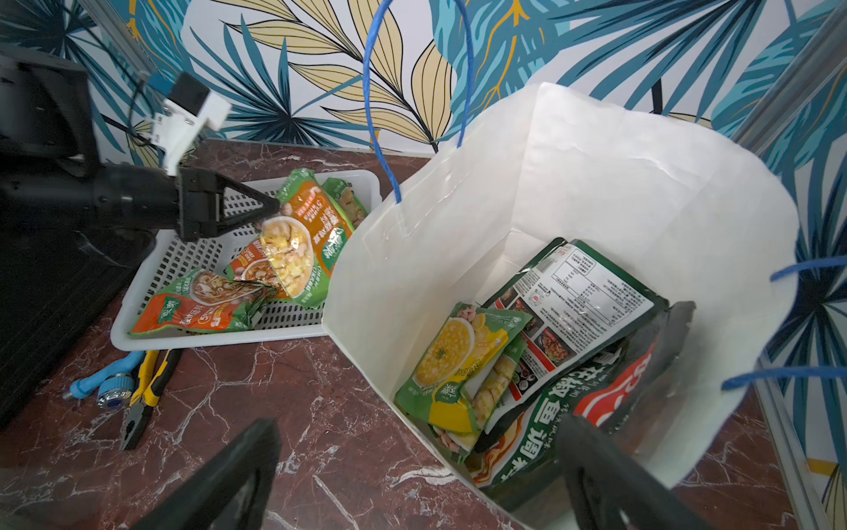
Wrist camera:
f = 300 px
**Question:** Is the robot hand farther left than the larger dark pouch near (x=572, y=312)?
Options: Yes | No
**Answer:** Yes

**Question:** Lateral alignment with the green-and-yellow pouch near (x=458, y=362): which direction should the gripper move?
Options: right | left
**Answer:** right

